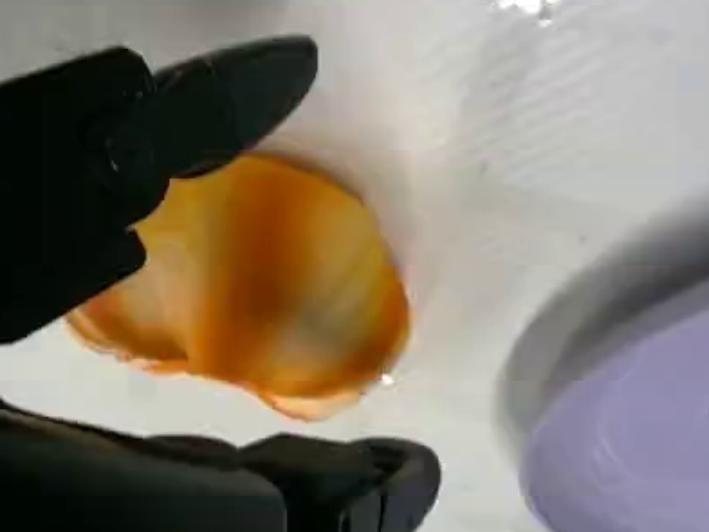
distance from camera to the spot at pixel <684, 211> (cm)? 19.0
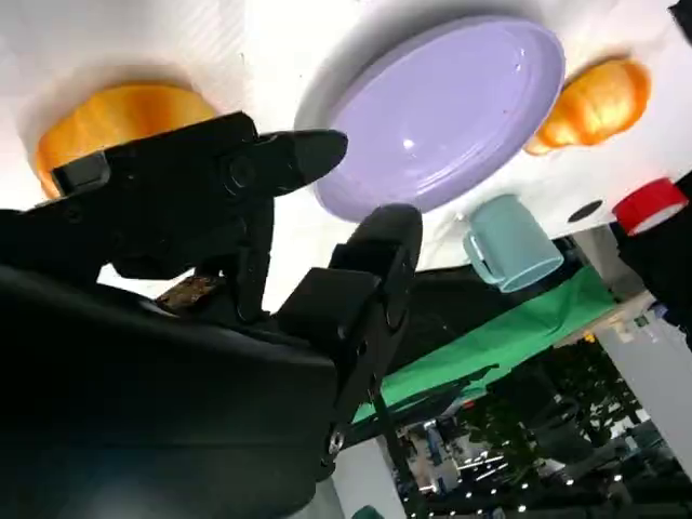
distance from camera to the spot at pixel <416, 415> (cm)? 128.4
